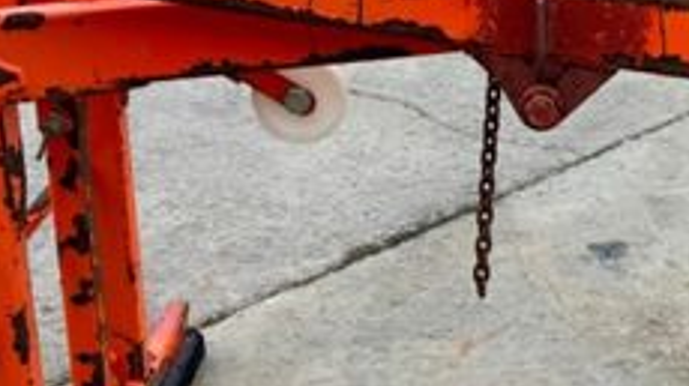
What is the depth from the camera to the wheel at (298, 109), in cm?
240.0
